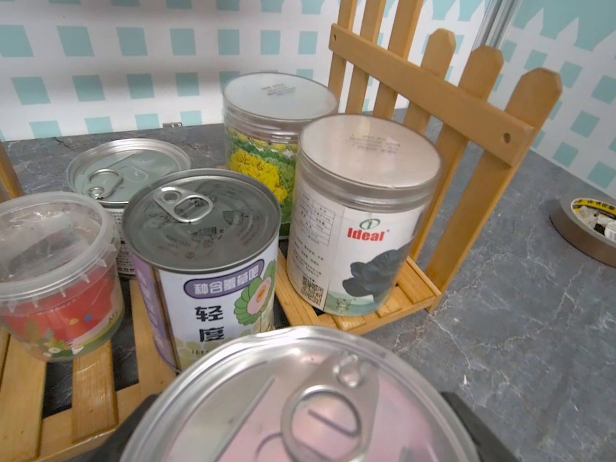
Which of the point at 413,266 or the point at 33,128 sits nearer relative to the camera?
the point at 413,266

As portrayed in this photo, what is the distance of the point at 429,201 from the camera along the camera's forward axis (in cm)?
18.4

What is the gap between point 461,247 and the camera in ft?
0.759

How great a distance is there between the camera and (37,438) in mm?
152

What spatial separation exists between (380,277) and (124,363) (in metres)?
0.162

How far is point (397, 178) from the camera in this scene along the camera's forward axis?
169 millimetres

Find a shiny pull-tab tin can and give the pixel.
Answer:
(305, 443)

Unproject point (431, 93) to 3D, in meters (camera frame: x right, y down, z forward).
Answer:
(0.083, -0.087, 0.226)

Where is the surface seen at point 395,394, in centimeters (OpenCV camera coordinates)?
(2.1, 3.6, 7.9)

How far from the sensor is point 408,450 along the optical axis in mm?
71

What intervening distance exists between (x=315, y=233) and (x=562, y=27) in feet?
1.971

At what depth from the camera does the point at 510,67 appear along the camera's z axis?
24.18 inches

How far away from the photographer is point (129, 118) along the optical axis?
1.457ft

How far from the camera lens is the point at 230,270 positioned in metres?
0.138

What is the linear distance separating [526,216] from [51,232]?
0.449 meters

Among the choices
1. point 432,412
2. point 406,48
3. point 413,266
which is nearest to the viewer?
point 432,412

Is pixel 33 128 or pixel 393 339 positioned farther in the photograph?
pixel 33 128

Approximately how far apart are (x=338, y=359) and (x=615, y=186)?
2.053ft
